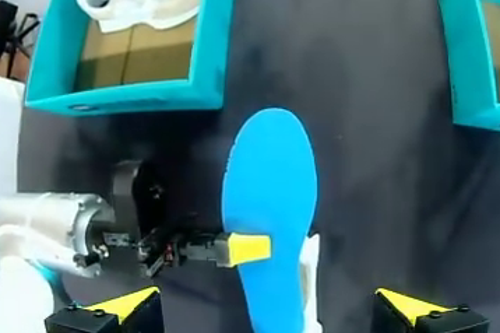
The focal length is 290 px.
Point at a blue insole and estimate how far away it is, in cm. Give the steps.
Pixel: (270, 186)
Edge pixels: (225, 227), (309, 227)
Span in pixels = 309 - 225 = 84 px
Physical span ~ 8.0 cm
Distance = focal length * physical span / span in pixels = 290 * 8.0 / 84 = 27.6 cm
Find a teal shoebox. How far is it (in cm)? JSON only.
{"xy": [143, 67], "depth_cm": 50.3}
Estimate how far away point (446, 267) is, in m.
0.449
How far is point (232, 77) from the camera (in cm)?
48.6
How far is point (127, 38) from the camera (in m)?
0.505
